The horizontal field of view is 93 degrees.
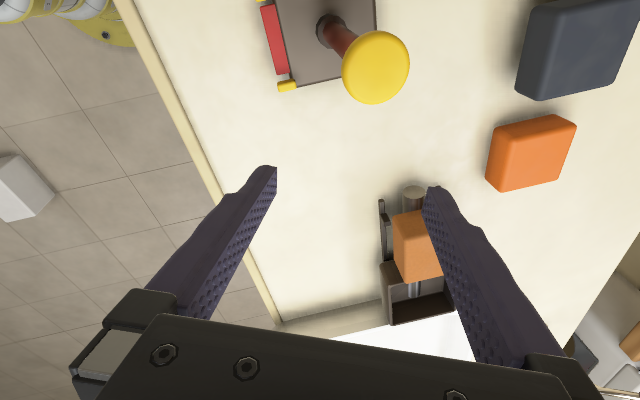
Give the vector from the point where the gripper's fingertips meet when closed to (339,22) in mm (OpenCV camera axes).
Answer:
(4, -178, 148)

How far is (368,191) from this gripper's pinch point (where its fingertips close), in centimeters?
34.4

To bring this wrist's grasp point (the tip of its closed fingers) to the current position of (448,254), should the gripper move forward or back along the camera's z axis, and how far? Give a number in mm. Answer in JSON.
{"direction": "back", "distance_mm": 48}

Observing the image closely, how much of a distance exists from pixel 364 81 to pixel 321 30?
161mm

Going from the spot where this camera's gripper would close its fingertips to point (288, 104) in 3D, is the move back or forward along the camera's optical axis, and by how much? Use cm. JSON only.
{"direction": "forward", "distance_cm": 23.3}

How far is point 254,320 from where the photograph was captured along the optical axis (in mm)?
2199

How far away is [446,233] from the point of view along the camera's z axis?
0.125 metres

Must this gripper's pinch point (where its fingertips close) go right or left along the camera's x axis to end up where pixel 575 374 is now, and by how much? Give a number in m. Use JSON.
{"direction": "right", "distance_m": 0.041}

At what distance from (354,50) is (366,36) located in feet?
0.034

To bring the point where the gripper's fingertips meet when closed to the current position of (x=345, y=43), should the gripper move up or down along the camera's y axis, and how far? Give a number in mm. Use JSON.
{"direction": "up", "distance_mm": 115}

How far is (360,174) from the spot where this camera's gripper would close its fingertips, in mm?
321

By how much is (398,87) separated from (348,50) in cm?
4.1

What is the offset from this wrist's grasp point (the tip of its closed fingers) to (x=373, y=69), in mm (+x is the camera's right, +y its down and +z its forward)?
(17, -76, 23)

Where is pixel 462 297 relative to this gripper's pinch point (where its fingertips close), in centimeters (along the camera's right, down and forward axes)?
(3.2, 3.9, -6.5)

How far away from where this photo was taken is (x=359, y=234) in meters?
0.562

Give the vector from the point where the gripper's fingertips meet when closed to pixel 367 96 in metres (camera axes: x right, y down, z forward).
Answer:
(0.015, -0.063, 0.033)

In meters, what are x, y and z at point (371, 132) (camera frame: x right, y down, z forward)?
(0.075, -0.098, 0.442)

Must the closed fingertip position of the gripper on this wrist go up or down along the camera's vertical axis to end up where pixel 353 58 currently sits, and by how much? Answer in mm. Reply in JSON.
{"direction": "up", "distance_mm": 81}

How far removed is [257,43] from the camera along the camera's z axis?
0.353m

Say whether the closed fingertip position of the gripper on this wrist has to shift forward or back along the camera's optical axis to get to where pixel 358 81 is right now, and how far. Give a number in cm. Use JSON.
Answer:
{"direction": "forward", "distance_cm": 2.6}
